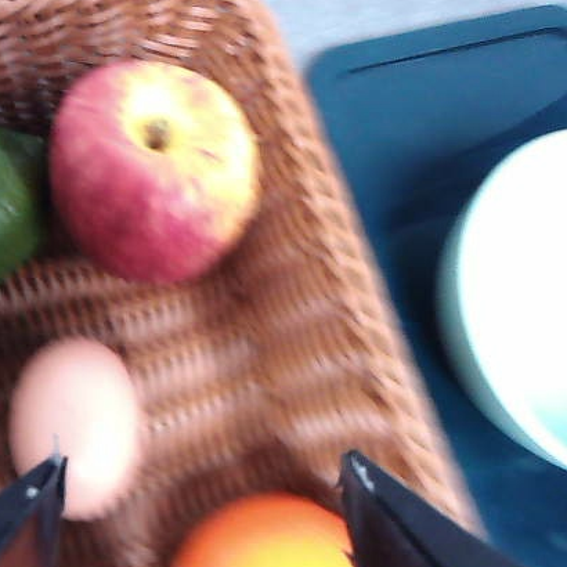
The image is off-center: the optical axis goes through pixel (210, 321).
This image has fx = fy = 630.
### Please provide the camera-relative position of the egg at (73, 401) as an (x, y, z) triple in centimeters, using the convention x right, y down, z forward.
-4.5, 2.6, 20.6

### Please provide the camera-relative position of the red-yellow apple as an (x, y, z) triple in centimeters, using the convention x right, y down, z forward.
-1.7, -5.5, 19.6

